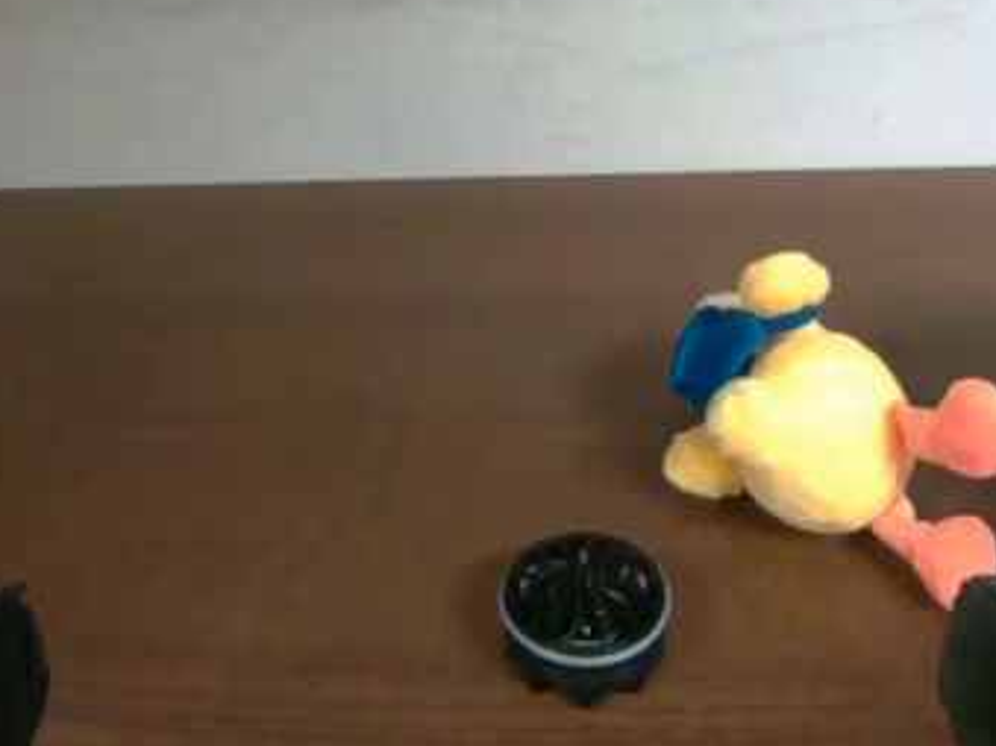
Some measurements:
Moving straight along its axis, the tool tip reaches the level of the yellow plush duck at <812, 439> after 7.2 in.
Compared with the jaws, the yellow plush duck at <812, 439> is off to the right.
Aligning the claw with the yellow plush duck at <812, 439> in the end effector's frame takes 3.9 in right and 4.1 in down.
